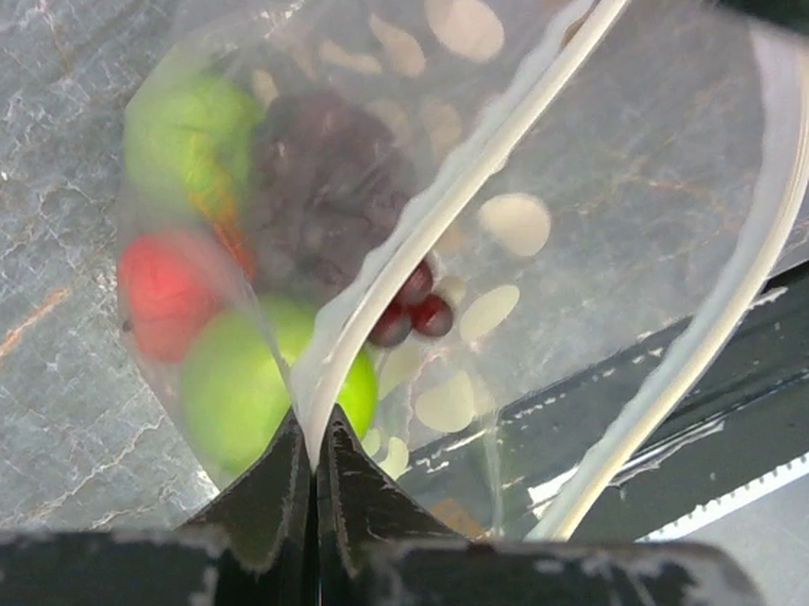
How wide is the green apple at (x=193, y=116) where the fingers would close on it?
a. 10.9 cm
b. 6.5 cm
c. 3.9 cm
b

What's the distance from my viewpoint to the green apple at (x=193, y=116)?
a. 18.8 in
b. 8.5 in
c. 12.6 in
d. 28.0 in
c

